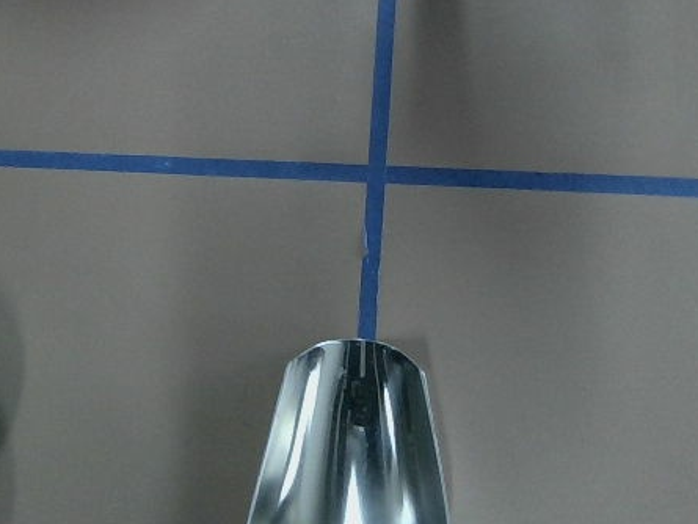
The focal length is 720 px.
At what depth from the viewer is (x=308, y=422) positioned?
36.9cm

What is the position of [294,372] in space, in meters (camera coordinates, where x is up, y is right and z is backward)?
(-0.056, -0.028, -0.374)

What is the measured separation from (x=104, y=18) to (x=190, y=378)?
213mm

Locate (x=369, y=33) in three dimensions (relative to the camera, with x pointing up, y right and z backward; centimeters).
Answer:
(12.7, 1.1, -39.8)

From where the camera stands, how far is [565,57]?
15.20 inches

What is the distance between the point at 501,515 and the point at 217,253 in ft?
0.664

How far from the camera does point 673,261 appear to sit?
0.376 meters

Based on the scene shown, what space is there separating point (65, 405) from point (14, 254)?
0.090 m

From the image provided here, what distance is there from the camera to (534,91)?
38.7 cm

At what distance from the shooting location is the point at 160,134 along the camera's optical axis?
16.03 inches

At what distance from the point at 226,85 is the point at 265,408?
180 millimetres

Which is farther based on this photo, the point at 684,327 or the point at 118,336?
the point at 118,336

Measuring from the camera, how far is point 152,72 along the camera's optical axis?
1.343 ft

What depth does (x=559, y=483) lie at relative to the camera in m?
0.376

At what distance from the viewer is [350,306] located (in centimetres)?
39.1

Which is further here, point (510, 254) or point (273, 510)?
point (510, 254)

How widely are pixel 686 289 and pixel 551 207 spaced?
7.9cm

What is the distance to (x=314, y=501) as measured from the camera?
1.177 feet

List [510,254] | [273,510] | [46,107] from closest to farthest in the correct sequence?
1. [273,510]
2. [510,254]
3. [46,107]

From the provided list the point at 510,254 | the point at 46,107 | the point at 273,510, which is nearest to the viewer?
the point at 273,510

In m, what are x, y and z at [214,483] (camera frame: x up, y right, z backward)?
(-0.118, -0.072, -0.393)

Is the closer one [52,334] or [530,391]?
[530,391]

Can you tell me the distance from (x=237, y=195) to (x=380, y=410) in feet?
0.457
